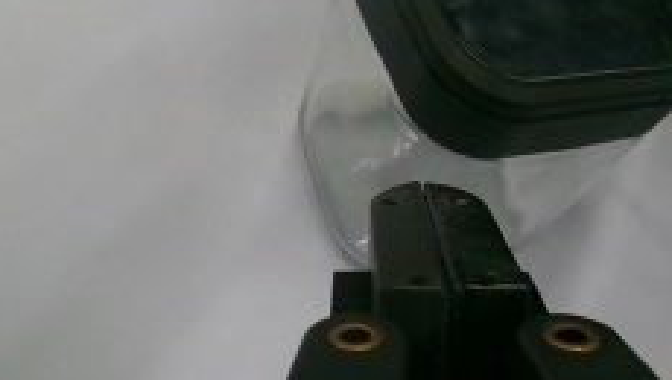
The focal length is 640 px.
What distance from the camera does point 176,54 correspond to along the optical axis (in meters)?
0.219

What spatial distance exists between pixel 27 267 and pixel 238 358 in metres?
0.060

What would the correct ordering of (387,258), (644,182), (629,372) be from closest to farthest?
(629,372) → (387,258) → (644,182)

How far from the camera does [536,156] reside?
0.141 m

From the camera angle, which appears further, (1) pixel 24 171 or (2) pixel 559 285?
(2) pixel 559 285

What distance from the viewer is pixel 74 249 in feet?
0.569

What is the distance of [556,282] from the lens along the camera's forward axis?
0.205m

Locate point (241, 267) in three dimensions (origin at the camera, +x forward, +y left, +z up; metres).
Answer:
(0.182, 0.027, -0.022)

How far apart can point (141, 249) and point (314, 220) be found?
0.168 feet

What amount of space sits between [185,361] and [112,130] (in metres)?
0.076

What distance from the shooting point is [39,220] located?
17.6 centimetres

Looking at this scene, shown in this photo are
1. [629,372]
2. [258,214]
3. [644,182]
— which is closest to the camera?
[629,372]

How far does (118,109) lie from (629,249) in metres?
0.179

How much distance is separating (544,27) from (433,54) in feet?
0.086

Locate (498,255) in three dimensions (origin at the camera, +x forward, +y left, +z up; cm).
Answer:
(8.7, -2.2, -0.9)

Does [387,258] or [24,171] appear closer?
[387,258]

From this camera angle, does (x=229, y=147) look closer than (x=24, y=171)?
No

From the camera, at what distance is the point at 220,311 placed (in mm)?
173

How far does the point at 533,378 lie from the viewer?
0.222ft

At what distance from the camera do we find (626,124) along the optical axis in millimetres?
140

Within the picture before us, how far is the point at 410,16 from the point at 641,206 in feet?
0.483

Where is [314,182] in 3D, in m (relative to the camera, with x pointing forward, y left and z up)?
(0.204, 0.007, 0.002)

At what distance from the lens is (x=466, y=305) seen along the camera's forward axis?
0.079 metres
